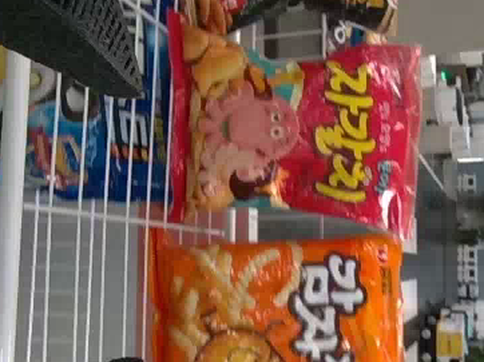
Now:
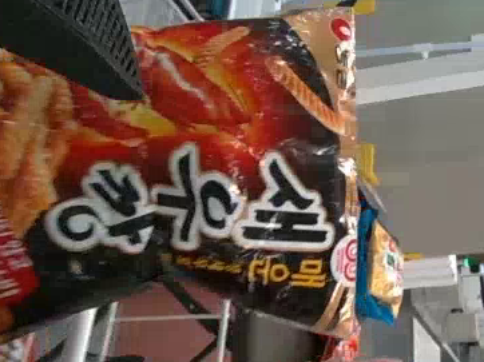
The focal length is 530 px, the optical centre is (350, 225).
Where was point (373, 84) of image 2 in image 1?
out of view
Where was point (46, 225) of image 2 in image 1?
out of view
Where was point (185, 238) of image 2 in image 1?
out of view
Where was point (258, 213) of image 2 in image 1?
out of view
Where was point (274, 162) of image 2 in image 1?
out of view
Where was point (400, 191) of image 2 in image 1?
out of view
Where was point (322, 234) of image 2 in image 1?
out of view
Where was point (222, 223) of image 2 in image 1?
out of view
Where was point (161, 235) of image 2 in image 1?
out of view
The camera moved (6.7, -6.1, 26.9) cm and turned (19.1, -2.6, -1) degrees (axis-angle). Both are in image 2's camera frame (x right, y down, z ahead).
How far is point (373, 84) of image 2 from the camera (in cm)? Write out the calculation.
Match in image 1: out of view, so can't triangulate
Depth ≈ 31.5 cm
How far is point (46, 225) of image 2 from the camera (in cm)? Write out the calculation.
Match in image 1: out of view, so can't triangulate
Depth ≈ 22.2 cm
